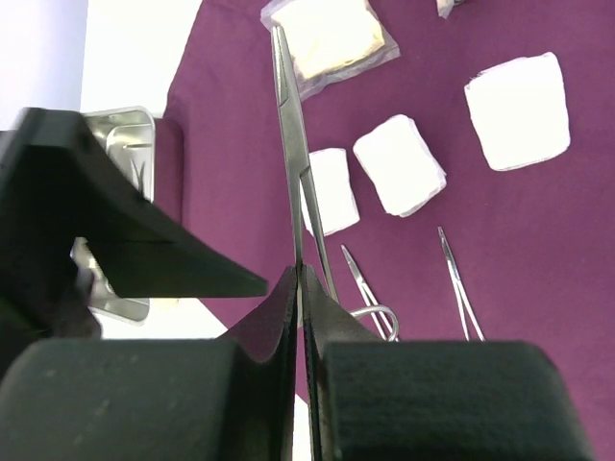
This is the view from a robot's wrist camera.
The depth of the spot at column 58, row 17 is 0.518 meters.
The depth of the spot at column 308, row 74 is 0.322 meters.
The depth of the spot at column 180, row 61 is 0.419 meters.
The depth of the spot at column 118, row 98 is 0.480 meters.
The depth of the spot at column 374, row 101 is 0.312 meters.
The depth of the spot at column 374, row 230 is 0.317 meters.
